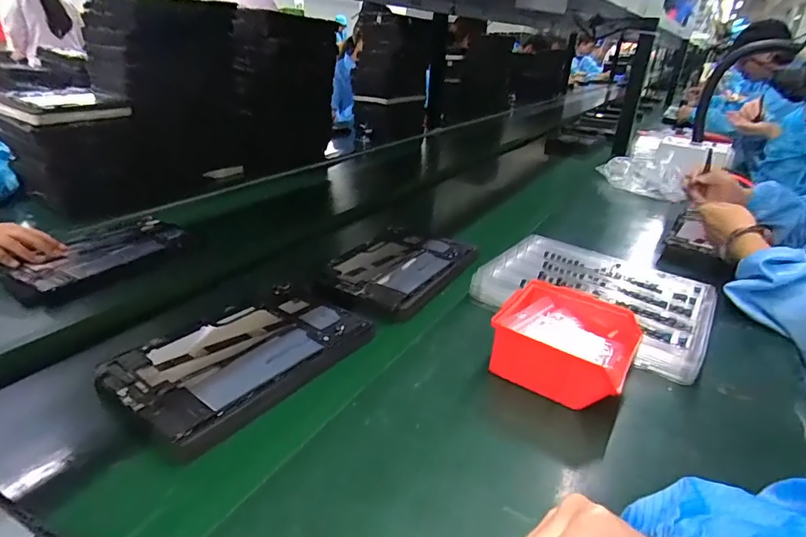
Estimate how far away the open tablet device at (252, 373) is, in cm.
50.2
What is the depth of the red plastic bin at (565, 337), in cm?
51.6
